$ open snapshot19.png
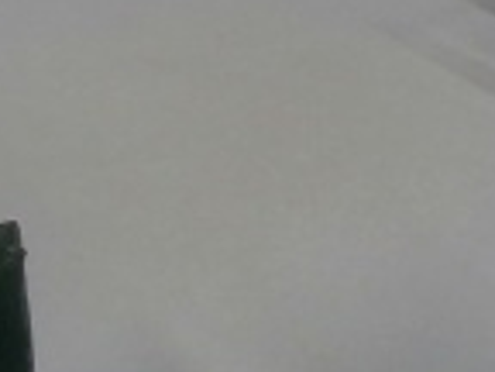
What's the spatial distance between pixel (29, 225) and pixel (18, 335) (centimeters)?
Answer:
around 13.4 cm
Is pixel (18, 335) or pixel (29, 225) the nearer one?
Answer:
pixel (18, 335)
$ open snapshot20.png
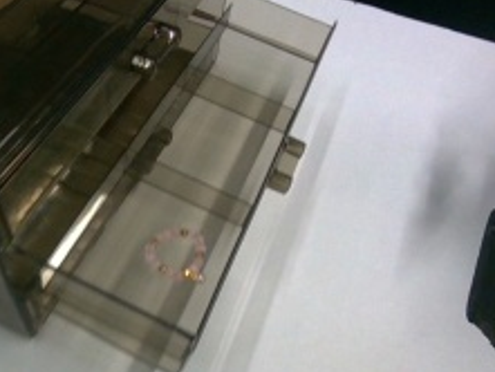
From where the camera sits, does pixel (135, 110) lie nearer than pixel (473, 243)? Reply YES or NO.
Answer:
YES
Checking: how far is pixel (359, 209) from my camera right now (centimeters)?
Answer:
around 29.9 cm
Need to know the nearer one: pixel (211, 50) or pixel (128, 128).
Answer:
pixel (128, 128)
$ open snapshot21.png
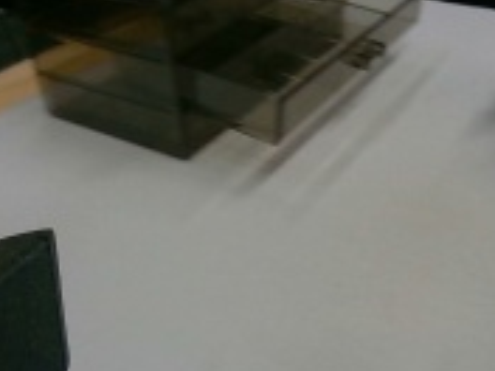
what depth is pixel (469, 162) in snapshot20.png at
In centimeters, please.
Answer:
around 34.3 cm
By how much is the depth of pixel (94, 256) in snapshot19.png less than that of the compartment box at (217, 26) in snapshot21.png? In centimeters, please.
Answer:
20.1 cm
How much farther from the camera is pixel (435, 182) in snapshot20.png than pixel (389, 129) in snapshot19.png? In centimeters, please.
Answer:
9.6 cm
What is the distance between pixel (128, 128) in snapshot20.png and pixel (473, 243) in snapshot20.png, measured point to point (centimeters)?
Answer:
around 20.9 cm
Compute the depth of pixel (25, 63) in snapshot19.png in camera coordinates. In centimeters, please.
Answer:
around 28.6 cm
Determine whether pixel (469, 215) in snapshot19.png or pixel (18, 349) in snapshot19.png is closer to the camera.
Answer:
pixel (18, 349) in snapshot19.png
